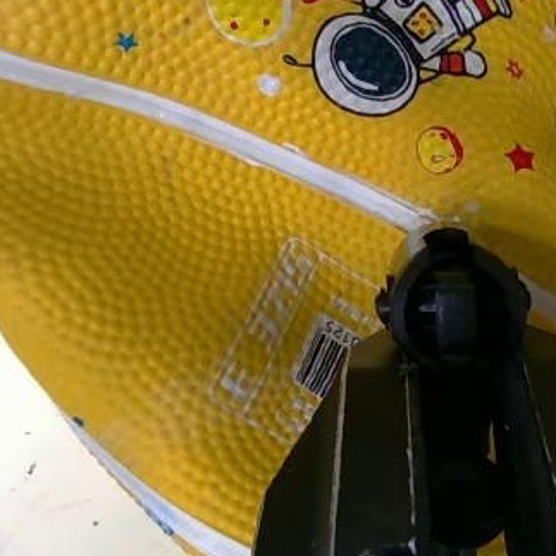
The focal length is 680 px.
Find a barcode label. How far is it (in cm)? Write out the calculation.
Location: (329, 345)
Endpoints: (304, 386), (340, 324)
Size in the image = sqrt((340 - 304)^2 + (386 - 324)^2) = 72 px
Real size: about 1.2 cm
Depth = focal length * real size / size in the image = 680 * 1.2 / 72 = 11.3 cm
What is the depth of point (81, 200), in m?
0.105
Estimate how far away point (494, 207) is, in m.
0.107
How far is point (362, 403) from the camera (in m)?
0.076
